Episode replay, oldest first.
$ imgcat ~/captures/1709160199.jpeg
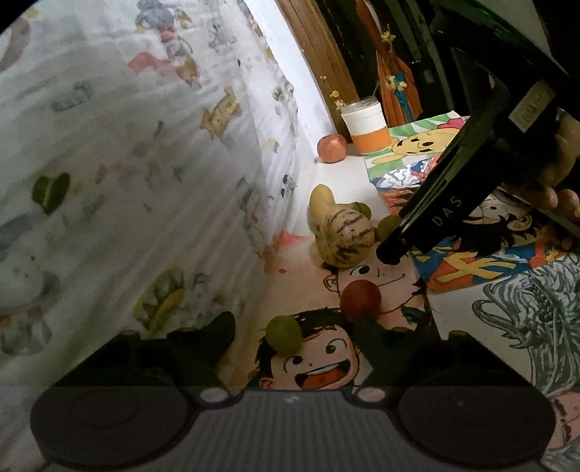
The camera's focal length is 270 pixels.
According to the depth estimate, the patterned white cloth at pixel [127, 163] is 96mm from the camera.
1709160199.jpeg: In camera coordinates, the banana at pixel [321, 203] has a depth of 314mm.
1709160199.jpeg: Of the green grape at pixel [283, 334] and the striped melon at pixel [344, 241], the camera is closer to the green grape.
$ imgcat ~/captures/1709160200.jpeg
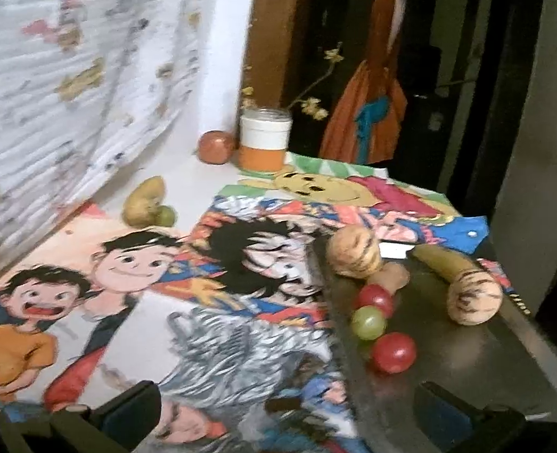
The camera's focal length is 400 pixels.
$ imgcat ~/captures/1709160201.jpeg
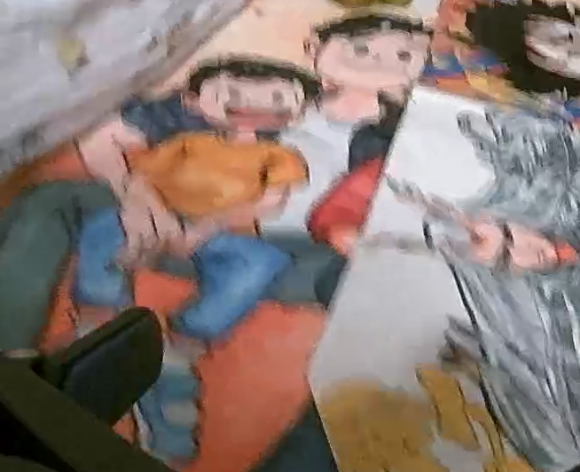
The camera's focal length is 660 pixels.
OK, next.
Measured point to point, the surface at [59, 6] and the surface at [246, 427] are 166mm apart.
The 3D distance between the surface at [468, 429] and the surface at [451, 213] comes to 112mm.
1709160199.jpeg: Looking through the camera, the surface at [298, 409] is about 54mm away.
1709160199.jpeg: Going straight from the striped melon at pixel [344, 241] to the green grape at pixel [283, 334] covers 90mm.
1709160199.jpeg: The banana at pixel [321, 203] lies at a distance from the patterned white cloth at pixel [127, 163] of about 242mm.
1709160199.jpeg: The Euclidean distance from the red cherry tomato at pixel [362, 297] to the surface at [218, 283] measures 93mm.
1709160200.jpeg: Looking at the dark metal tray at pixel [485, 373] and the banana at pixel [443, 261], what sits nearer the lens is the dark metal tray.
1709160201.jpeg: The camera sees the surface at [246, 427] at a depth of 197mm.
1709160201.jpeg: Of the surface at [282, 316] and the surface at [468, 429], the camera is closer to the surface at [468, 429].
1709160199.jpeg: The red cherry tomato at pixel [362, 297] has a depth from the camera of 174mm.
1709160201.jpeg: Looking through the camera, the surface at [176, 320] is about 230mm away.
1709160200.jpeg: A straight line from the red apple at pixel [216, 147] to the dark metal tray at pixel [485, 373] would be 555mm long.
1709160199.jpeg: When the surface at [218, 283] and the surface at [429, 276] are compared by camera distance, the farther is the surface at [429, 276].
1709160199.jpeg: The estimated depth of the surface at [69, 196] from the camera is 70mm.
